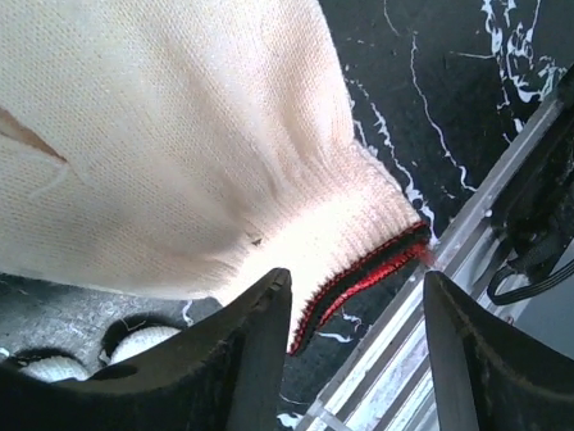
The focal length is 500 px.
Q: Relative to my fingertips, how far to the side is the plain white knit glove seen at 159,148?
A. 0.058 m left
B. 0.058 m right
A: A. 0.058 m left
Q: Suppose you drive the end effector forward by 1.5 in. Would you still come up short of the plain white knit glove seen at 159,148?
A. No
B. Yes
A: A. No
